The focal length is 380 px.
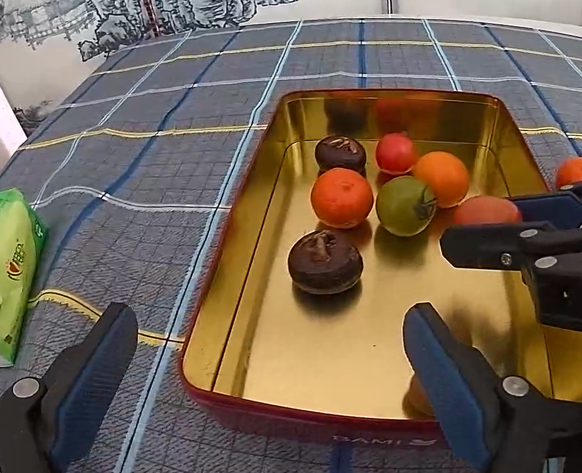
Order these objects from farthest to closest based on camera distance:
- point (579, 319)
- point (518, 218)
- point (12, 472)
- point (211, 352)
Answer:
1. point (211, 352)
2. point (518, 218)
3. point (579, 319)
4. point (12, 472)

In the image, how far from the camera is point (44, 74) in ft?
2.428

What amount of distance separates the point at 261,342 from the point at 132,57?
592 millimetres

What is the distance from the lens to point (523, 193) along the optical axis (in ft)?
0.712

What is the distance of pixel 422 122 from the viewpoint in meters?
0.286

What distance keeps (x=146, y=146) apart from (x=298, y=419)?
0.311m

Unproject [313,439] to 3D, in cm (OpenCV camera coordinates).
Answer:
(1.1, 9.2, 15.6)

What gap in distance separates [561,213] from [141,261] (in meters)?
0.252

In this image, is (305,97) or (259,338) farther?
(305,97)

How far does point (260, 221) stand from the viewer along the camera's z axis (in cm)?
25.4

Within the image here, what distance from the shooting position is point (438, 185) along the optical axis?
231mm

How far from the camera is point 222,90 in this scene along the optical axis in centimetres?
41.9

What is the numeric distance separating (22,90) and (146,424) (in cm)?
97.5

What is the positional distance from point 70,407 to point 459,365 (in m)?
0.089

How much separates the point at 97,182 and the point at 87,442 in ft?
0.973

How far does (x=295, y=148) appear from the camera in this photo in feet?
1.020

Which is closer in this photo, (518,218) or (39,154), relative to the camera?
(518,218)

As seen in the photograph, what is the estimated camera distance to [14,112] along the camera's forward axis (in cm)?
80.9

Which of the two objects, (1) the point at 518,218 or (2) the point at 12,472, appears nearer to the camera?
(2) the point at 12,472

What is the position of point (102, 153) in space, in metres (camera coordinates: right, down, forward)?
(-0.194, -0.083, 0.355)

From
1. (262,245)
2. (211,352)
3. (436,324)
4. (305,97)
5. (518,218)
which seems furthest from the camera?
(305,97)

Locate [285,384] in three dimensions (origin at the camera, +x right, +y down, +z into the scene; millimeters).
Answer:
(-2, 75, 185)

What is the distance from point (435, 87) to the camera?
0.366m
